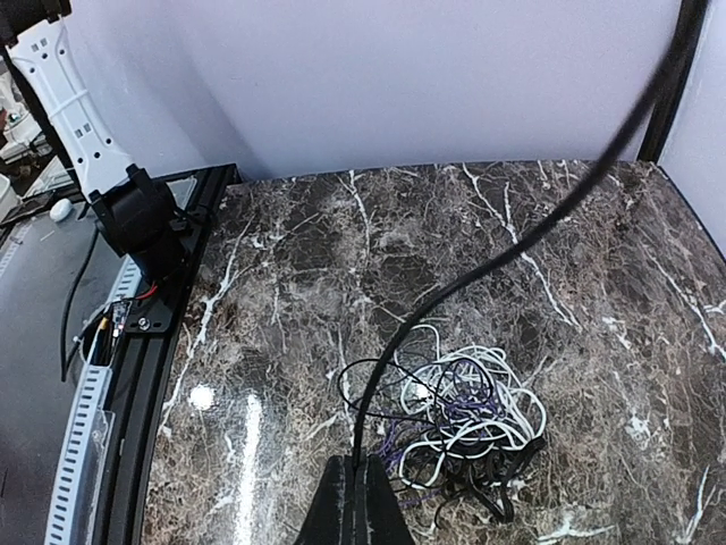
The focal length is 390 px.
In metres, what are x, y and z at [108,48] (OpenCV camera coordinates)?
(-0.357, -0.329, 0.425)

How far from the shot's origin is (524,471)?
272 millimetres

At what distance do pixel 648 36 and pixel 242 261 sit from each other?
0.67 m

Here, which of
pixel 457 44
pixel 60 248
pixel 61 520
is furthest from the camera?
pixel 60 248

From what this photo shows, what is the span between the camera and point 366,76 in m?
0.48

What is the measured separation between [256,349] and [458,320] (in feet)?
0.67

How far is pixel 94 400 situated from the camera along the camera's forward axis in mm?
351

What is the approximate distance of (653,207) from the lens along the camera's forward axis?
436 millimetres

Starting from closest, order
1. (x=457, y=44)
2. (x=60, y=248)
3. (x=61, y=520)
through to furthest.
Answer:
(x=61, y=520)
(x=457, y=44)
(x=60, y=248)

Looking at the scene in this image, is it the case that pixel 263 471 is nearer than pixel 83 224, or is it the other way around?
pixel 263 471

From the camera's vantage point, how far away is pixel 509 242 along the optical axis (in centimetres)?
42.6

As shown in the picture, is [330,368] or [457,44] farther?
[457,44]

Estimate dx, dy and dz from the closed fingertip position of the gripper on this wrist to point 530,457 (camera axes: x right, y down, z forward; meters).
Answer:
(0.130, 0.082, 0.149)

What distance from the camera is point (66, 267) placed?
0.50 metres

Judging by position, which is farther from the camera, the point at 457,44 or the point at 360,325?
the point at 457,44

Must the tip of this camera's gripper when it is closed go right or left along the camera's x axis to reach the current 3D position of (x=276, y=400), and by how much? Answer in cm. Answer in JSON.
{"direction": "left", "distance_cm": 7.1}

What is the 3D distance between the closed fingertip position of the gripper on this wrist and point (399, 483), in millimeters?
228

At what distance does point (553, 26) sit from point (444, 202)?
0.978ft

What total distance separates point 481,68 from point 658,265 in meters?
0.35

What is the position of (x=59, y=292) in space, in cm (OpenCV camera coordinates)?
(-43.5, 2.8, 46.5)

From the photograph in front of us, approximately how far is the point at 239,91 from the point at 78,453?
50.4cm

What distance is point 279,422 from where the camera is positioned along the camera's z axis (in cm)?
32.8

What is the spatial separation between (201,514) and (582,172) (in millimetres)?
633

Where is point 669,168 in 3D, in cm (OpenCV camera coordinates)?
(54.0, -17.8, 49.2)

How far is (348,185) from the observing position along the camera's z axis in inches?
20.59

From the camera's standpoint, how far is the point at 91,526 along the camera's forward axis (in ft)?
0.86

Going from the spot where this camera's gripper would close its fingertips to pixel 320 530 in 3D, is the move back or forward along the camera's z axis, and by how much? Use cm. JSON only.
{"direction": "back", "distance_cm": 3.2}
